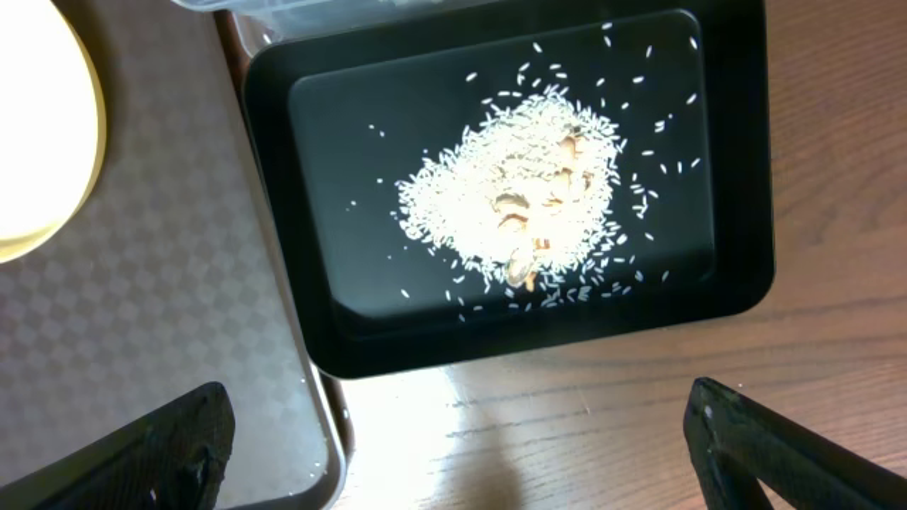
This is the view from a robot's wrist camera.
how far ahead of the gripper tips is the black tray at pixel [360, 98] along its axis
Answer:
Around 8.5 inches to go.
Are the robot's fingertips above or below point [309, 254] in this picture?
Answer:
In the picture, the robot's fingertips are below point [309, 254].
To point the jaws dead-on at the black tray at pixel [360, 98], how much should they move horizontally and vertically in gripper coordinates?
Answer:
Move 2.1 inches left and 1.6 inches up.
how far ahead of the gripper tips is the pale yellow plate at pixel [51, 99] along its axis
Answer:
Around 8.3 inches to go.
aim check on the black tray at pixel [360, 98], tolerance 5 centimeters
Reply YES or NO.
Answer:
NO
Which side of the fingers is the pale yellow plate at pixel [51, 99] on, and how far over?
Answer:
Just about 9.4 inches left.
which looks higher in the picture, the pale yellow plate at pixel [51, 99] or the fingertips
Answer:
The pale yellow plate at pixel [51, 99] is higher in the picture.
